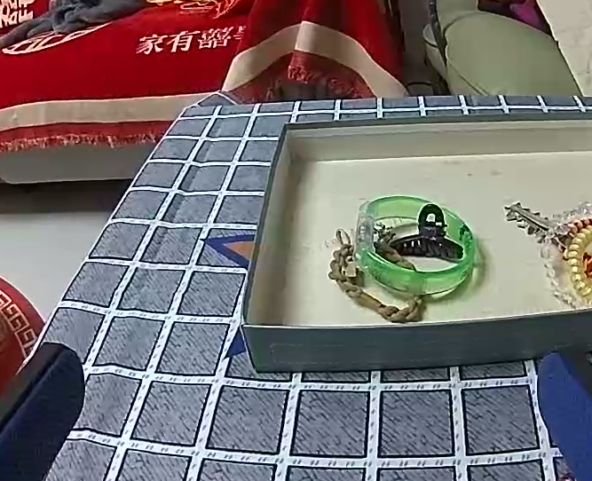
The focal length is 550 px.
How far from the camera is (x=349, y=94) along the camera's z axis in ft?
3.31

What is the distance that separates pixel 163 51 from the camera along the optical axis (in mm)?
1057

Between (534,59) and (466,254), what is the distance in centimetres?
53.8

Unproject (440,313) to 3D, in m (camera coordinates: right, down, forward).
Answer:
(0.079, 0.041, 0.291)

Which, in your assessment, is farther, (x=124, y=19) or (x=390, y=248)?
(x=124, y=19)

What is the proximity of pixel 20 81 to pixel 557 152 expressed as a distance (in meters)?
1.15

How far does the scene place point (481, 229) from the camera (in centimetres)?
34.3

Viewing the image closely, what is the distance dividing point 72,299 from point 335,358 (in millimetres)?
172

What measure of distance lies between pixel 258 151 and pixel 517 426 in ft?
1.02

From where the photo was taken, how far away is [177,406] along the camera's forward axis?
26.3cm

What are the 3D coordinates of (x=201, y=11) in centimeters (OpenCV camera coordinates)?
(-22.2, -52.4, 117.1)

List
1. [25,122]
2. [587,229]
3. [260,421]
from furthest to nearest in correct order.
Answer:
[25,122]
[587,229]
[260,421]

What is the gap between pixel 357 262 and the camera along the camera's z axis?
1.042 feet

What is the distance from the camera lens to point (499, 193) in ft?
1.22

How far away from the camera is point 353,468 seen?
0.749ft

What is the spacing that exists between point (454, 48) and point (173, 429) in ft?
2.47

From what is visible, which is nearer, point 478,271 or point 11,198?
point 478,271

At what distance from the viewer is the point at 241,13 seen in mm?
1095

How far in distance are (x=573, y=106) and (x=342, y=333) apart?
362mm

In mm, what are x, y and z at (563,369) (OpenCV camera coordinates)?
(52, 26, 97)

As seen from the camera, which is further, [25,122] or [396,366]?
[25,122]

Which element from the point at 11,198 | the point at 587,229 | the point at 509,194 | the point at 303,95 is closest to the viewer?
the point at 587,229

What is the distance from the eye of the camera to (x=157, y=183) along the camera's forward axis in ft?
1.40
